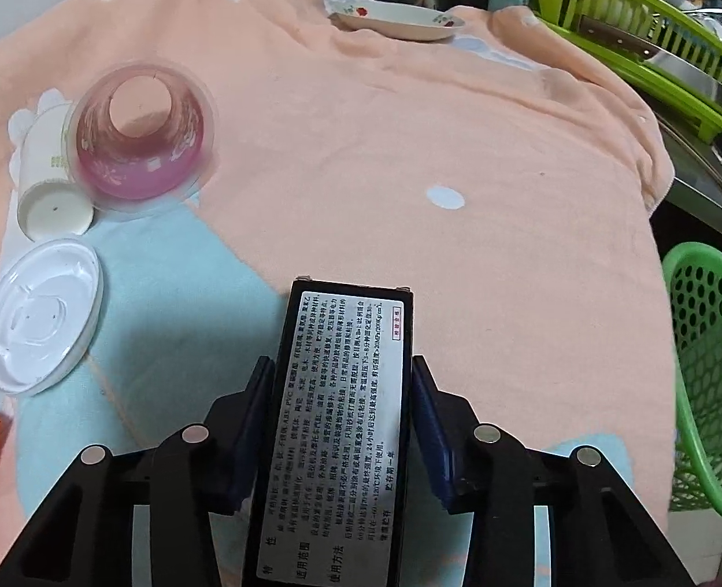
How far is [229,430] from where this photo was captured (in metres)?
0.079

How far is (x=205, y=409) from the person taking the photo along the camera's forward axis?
121mm

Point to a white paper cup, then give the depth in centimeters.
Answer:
(47, 174), 13.1 centimeters

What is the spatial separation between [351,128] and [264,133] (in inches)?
2.39

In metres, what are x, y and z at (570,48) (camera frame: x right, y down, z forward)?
(0.277, -0.308, 0.319)

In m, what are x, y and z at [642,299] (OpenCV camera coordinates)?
(0.159, 0.006, 0.155)

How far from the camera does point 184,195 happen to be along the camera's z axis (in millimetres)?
188

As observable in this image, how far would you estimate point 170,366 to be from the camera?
13.0 centimetres

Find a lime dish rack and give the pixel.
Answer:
[662,85]

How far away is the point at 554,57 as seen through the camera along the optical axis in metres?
0.346

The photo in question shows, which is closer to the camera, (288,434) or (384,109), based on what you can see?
(288,434)

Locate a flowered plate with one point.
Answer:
[397,18]

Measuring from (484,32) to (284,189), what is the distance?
17.89 inches

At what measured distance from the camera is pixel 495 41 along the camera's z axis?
1.305 ft

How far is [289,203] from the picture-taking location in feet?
0.604

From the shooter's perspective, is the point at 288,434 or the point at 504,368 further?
the point at 504,368

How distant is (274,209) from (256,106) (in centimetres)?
12.5

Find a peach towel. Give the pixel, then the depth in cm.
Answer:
[397, 133], 22.4 cm

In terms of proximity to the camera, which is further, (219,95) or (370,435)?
(219,95)

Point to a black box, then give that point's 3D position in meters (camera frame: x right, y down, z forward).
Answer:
[333, 457], at (-0.007, 0.046, 0.093)

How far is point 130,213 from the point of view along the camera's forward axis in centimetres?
18.0

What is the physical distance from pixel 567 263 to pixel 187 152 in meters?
0.227

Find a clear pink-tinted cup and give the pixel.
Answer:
(143, 133)
